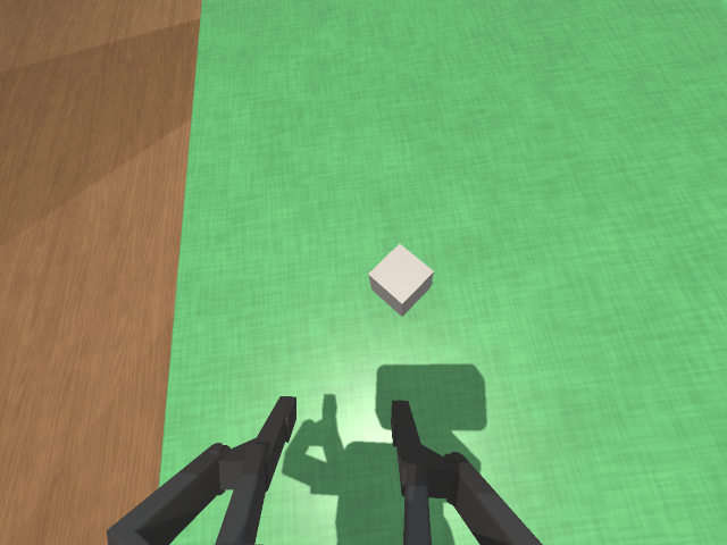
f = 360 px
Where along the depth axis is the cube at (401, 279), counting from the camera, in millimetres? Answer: 261 millimetres.
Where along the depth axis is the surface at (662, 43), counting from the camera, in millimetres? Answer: 369 millimetres.
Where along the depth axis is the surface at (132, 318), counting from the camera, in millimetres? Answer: 1097 millimetres.
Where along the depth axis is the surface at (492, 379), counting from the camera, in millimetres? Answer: 261 millimetres.
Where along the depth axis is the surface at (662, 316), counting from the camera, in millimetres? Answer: 266 millimetres.
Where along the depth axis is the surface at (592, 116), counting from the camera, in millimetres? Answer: 342 millimetres.
